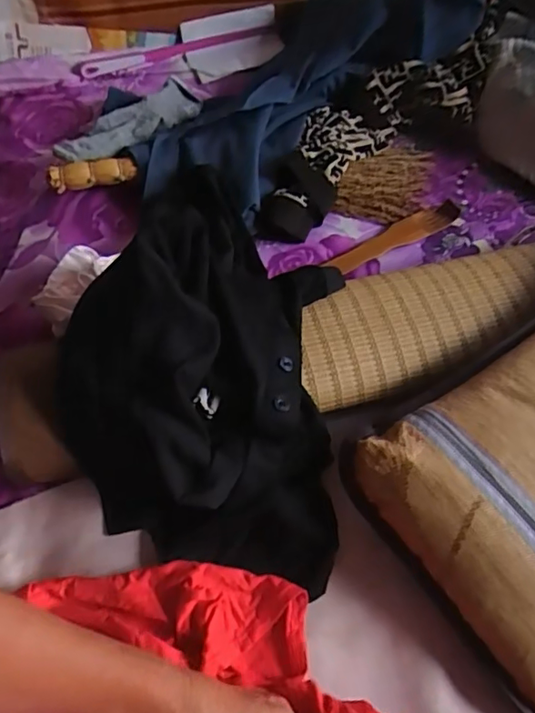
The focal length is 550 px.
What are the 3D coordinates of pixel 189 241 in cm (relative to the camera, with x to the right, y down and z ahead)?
(-6.3, -9.4, 44.8)

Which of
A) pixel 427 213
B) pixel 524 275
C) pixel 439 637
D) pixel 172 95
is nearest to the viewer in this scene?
pixel 439 637

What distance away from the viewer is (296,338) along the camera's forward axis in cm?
47.6

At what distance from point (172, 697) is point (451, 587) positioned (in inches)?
8.21

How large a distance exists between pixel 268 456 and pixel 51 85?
2.325ft

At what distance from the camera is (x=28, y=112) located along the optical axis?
0.820m

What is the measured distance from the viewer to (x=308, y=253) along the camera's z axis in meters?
0.654

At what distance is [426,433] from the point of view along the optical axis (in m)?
0.430

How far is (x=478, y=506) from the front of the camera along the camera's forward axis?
401 mm

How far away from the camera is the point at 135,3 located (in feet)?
2.625

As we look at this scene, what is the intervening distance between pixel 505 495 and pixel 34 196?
2.171 ft

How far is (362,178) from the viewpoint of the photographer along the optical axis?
71.1cm

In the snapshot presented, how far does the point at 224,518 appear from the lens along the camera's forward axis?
0.444 m

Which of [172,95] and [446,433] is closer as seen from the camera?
[446,433]

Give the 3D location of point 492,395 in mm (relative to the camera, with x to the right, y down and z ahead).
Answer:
(183, 31, 448)

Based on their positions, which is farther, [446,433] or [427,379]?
[427,379]

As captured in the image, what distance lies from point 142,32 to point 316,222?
0.452 metres

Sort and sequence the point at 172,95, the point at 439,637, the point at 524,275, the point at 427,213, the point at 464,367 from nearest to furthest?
the point at 439,637 < the point at 464,367 < the point at 524,275 < the point at 427,213 < the point at 172,95

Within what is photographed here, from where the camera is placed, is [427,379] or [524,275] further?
[524,275]

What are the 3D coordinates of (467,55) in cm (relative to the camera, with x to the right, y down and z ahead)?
(27.1, -40.8, 74.6)

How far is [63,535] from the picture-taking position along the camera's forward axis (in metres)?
0.465

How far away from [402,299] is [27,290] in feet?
1.351

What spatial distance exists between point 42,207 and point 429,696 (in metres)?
0.671
